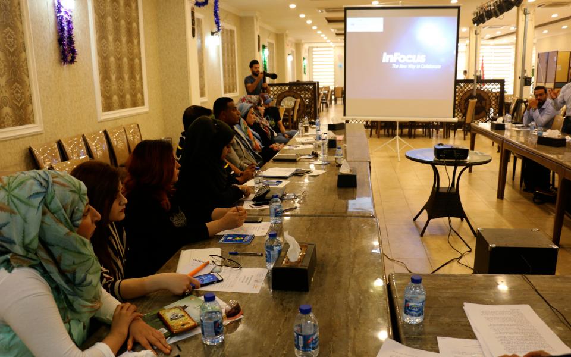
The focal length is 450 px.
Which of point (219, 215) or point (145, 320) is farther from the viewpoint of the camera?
point (219, 215)

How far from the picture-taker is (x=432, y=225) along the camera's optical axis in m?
4.41

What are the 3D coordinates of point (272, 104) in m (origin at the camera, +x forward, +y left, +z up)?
(10.73, 0.30, 1.75)

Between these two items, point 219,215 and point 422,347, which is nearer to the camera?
point 422,347

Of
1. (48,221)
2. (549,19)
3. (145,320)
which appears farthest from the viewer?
(549,19)

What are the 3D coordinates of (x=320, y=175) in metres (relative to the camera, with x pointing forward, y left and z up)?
(3.41, -0.26, 0.02)

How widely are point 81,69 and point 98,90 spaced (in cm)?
32

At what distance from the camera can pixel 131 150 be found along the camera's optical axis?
221 inches

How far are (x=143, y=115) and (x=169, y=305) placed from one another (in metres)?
5.28

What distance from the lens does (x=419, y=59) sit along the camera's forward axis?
6.31m

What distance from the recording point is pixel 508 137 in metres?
5.06

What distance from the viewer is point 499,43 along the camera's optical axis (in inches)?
872

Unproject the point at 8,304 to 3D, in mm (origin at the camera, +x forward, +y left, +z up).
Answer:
(1053, 644, -292)

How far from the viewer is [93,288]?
1265mm

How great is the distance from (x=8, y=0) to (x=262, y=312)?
3685mm

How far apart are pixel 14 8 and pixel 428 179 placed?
5.07 m

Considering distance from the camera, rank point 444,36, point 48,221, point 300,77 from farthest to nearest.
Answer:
point 300,77 → point 444,36 → point 48,221

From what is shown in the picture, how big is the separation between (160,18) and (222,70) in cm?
304

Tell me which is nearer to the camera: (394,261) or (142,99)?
(394,261)

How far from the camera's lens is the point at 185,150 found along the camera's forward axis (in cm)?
303

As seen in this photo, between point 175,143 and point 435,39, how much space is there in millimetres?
4060

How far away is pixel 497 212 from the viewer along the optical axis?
4.80 m

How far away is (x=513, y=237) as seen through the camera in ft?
8.02
